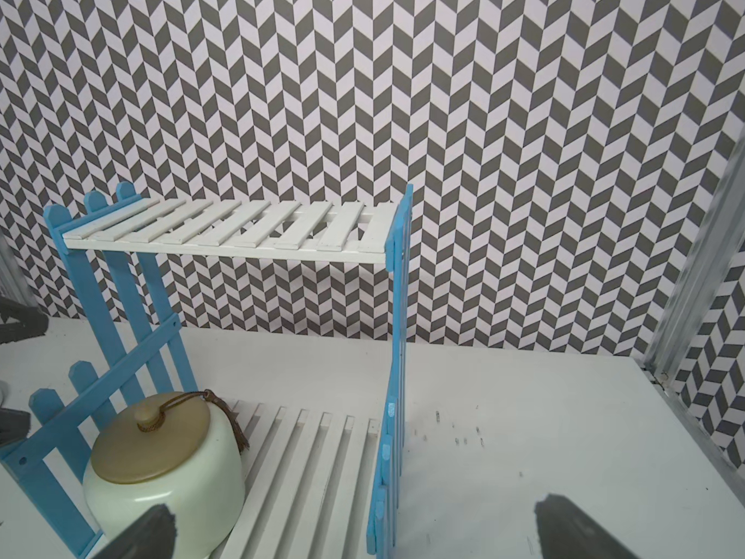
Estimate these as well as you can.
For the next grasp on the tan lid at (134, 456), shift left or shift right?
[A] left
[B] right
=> A
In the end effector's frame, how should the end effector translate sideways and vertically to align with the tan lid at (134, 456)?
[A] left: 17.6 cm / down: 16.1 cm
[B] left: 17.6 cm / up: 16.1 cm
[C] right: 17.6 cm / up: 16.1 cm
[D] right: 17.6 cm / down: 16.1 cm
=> A
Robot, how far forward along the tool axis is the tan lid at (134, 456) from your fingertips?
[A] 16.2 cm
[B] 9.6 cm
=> A
